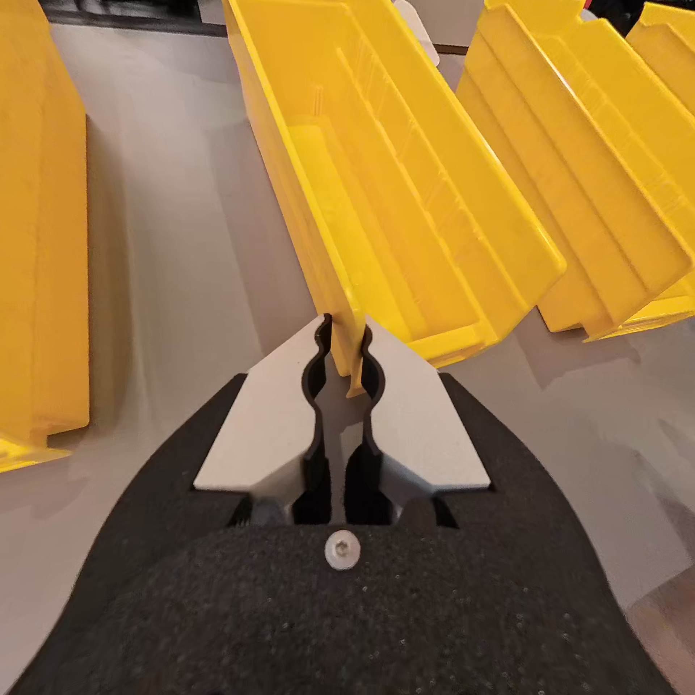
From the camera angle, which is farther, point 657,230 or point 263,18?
point 263,18

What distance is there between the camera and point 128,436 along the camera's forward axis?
0.540ft

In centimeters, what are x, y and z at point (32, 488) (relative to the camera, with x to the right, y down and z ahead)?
(-16.0, 7.2, 14.8)

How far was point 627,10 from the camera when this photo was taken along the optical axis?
2.233 metres

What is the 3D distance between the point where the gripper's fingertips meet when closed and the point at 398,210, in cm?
12.1

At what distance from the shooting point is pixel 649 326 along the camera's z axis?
8.88 inches

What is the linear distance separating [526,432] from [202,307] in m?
0.246

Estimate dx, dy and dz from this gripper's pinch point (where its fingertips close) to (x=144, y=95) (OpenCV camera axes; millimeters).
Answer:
(-182, -212, 109)

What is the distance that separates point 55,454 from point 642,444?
367mm

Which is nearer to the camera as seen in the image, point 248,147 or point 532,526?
point 532,526

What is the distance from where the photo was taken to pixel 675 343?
27.0cm

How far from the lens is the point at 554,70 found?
0.197 m

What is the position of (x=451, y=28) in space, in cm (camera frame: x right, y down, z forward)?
(15.0, -45.7, 41.7)

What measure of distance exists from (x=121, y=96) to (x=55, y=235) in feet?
0.626

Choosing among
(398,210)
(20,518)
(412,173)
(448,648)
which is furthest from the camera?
(398,210)

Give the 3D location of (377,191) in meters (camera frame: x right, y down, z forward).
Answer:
(0.025, -0.128, 0.239)

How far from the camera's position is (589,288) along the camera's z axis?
20.5cm

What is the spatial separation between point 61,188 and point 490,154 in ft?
0.812

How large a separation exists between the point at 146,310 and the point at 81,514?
11.8 cm

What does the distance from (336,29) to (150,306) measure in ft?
0.857

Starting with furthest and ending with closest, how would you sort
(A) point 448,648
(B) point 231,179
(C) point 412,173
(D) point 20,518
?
(B) point 231,179 > (C) point 412,173 > (D) point 20,518 > (A) point 448,648

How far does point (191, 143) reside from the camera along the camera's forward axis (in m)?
0.251

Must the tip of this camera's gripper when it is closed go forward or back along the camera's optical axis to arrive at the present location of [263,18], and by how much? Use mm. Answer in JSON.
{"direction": "forward", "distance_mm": 62}

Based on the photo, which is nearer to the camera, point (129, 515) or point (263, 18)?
point (129, 515)

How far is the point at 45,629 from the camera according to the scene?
0.131 meters

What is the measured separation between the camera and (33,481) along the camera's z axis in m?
0.149

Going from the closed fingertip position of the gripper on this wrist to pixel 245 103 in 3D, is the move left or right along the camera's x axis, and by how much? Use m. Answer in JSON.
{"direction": "left", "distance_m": 0.083}
